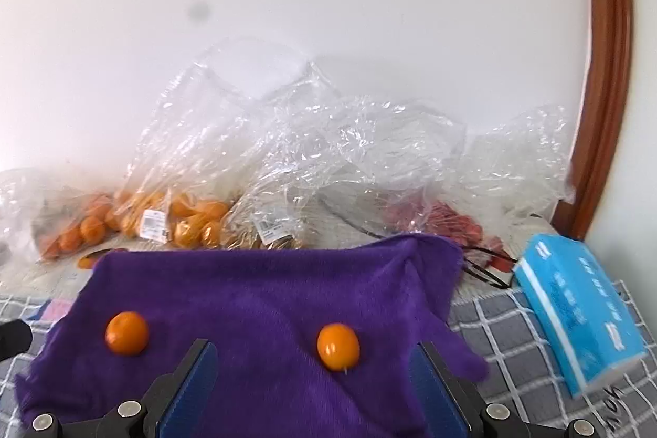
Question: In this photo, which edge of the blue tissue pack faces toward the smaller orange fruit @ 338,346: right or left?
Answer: left

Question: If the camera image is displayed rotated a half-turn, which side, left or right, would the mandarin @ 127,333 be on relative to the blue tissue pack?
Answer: right

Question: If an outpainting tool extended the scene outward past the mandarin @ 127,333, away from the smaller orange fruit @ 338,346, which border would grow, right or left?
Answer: left

